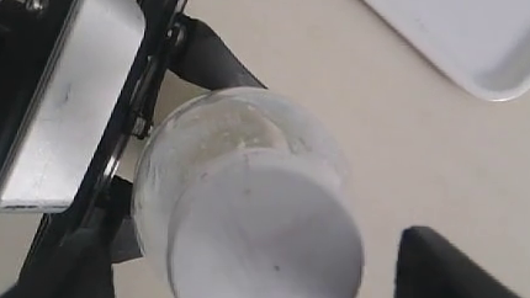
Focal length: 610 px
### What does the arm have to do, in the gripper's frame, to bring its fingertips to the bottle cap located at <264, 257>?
0.2 cm to the right, 0.0 cm up and 0.6 cm forward in the gripper frame.

